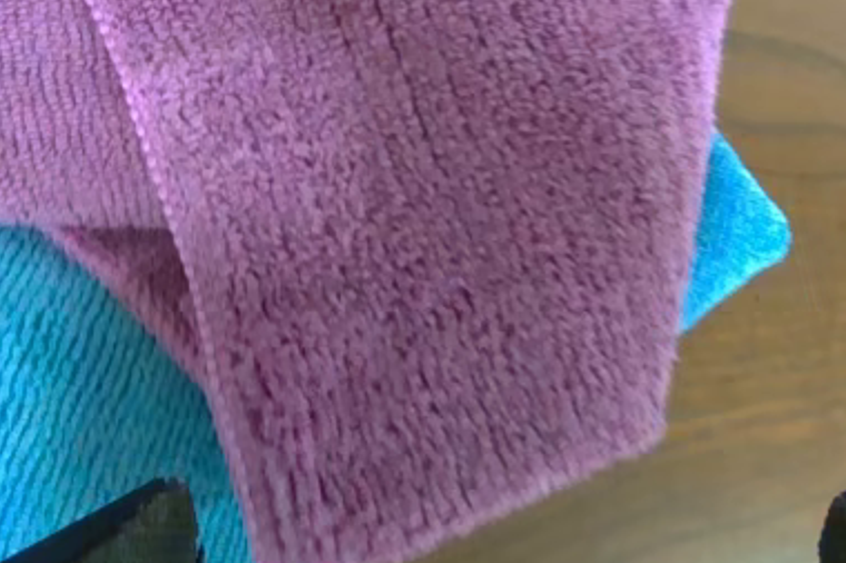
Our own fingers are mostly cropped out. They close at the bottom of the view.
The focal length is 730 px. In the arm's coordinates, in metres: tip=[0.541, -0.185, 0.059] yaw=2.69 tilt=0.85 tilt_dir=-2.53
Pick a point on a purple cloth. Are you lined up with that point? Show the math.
Purple cloth: at (335, 96)
Going straight down, the gripper lands at: (424, 536)
Gap right in the picture ≈ -0.021 m
Gap up in the picture ≈ 0.071 m
Picture right, in the arm's axes = (cos(yaw), sin(yaw)) = (cos(2.69), sin(2.69)) = (-0.900, 0.436)
Picture up, in the arm's axes = (-sin(yaw), cos(yaw)) = (-0.436, -0.900)
Move = gap right × picture right + gap up × picture up = -0.021 × (-0.900, 0.436) + 0.071 × (-0.436, -0.900) = (-0.012, -0.073) m
Goal = tip + move = (0.541, -0.185) + (-0.012, -0.073) = (0.529, -0.258) m
Length of the move = √((-0.012)² + (-0.073)²) = 0.074 m
Lined up (within 0.02 m)? 0.074 ≥ 0.02, so no
